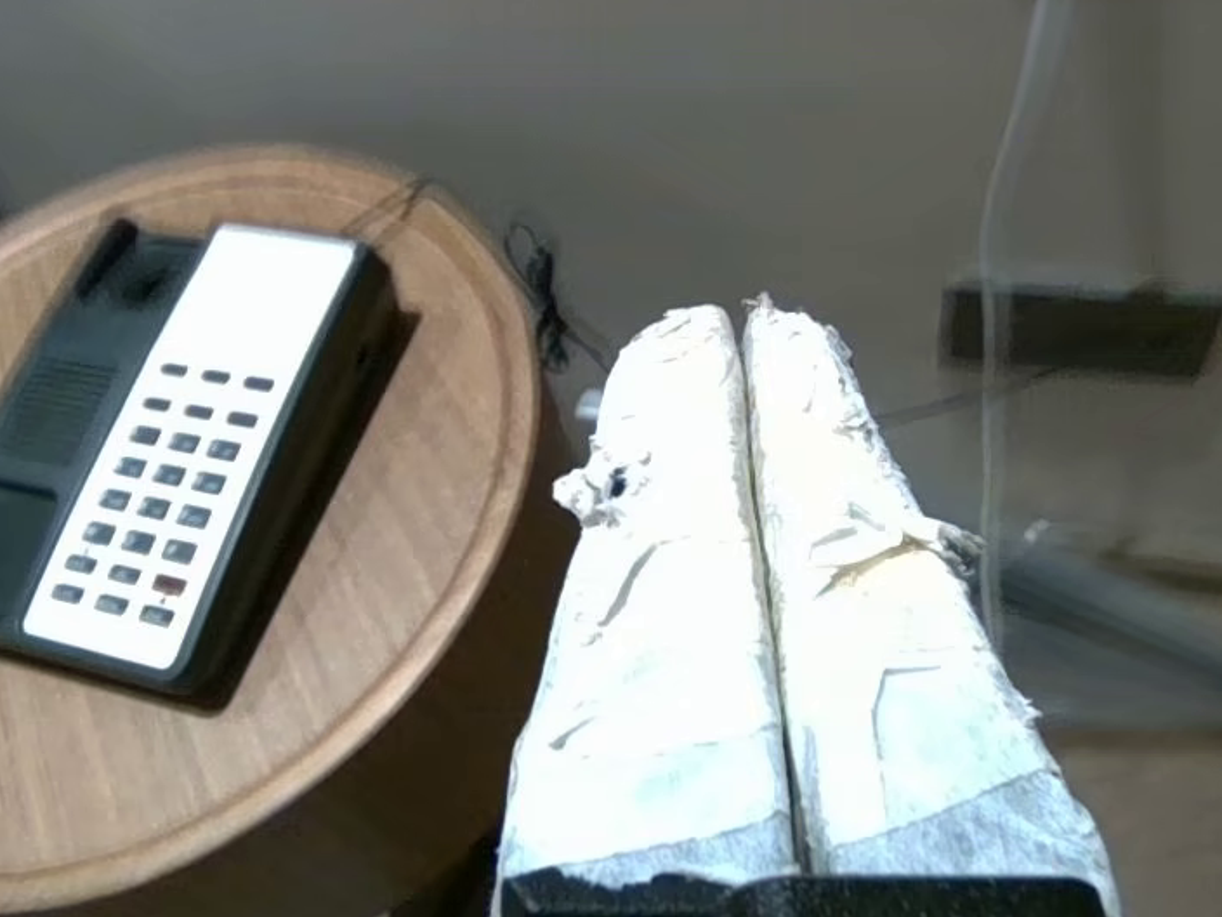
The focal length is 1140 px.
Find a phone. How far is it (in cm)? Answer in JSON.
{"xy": [122, 530], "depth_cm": 46.3}
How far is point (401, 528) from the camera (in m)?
0.483
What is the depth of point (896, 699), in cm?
7.6
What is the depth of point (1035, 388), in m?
0.830
